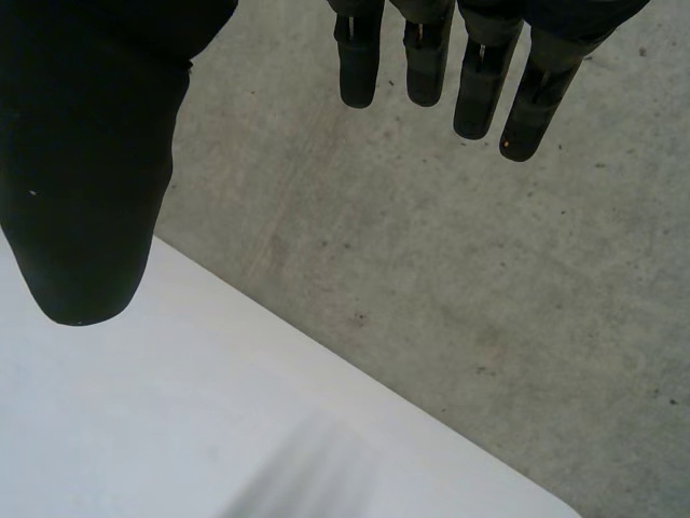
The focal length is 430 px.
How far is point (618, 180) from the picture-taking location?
1.893 feet

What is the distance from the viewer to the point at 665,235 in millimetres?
565

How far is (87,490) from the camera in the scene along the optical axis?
0.30 m

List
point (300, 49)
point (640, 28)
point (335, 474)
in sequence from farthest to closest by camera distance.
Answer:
point (300, 49) → point (640, 28) → point (335, 474)

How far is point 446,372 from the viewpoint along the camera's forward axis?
665 millimetres

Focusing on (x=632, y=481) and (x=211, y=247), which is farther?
(x=211, y=247)

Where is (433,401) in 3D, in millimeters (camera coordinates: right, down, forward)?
(147, 233, 675)

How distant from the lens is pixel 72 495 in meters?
0.29

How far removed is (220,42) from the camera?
739 mm

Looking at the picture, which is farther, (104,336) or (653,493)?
(653,493)

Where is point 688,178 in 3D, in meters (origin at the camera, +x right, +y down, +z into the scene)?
(0.457, -0.101, 0.553)

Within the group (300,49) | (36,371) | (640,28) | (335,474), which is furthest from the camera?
(300,49)

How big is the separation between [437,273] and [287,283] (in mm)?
254

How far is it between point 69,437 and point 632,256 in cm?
67.5

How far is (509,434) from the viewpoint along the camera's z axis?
0.64 metres

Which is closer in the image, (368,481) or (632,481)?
(368,481)

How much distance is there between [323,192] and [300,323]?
0.23 m

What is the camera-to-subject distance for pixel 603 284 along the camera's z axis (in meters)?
0.59

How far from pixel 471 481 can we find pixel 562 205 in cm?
39.6

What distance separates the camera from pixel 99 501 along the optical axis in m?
0.29

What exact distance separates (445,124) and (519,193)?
0.15m

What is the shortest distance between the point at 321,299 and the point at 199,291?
197 mm

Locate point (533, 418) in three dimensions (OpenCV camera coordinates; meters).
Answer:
(0.287, 0.244, 0.632)
